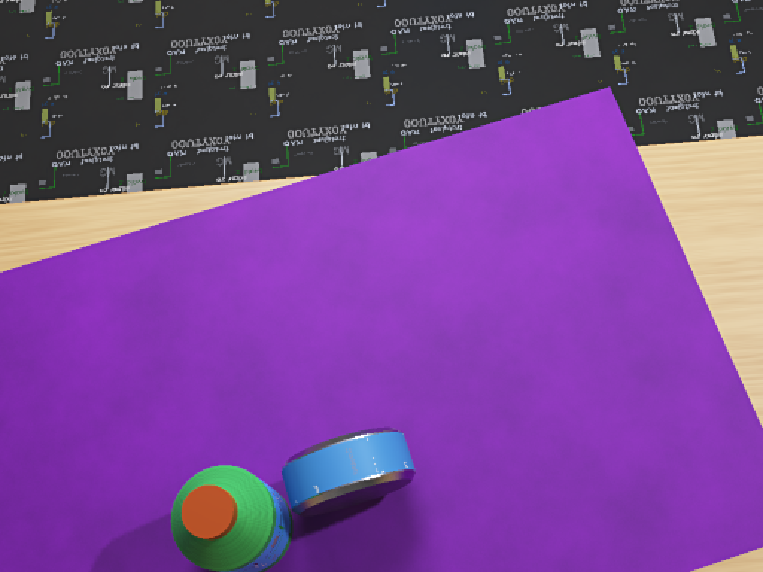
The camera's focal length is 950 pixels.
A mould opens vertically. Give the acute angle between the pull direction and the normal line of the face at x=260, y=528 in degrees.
54
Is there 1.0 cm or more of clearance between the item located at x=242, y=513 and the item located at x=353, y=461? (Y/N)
N
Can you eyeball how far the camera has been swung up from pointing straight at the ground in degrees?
19
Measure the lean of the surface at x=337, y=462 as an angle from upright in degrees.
86
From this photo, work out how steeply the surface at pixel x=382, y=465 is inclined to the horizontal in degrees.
33
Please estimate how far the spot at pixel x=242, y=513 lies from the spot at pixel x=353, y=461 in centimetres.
7.6
